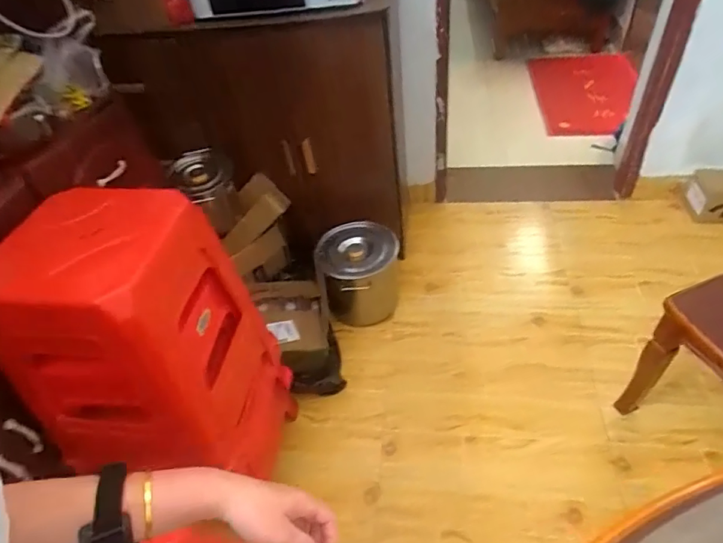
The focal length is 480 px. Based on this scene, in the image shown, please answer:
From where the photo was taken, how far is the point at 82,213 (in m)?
0.863

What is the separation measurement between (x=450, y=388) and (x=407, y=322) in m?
0.288

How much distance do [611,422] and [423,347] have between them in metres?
0.578

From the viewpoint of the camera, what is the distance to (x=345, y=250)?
157.0cm

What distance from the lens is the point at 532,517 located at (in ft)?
3.859

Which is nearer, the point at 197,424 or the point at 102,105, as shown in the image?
the point at 197,424

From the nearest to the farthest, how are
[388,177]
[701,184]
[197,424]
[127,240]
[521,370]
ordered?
[127,240] < [197,424] < [521,370] < [388,177] < [701,184]

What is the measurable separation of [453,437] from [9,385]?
3.460 ft

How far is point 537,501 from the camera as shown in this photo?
120.0 cm

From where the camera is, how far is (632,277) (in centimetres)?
173.0

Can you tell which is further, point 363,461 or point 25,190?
point 363,461

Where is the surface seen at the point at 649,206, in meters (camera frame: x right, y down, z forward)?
(1.175, -0.265, 1.944)

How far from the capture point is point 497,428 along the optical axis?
1358 mm

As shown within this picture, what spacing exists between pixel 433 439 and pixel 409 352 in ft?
1.009

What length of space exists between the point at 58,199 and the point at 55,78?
41.1 cm

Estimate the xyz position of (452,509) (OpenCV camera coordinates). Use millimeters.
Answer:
(229, 599, 1201)

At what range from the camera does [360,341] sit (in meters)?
1.596

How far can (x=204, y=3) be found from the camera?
1458 millimetres

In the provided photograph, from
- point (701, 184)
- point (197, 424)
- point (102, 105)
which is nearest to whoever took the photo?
point (197, 424)

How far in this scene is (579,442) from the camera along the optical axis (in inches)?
51.72

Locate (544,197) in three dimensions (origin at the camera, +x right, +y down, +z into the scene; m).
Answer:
(0.809, -0.327, 2.104)

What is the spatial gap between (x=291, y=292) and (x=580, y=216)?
1.275 meters

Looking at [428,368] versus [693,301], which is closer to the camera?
[693,301]
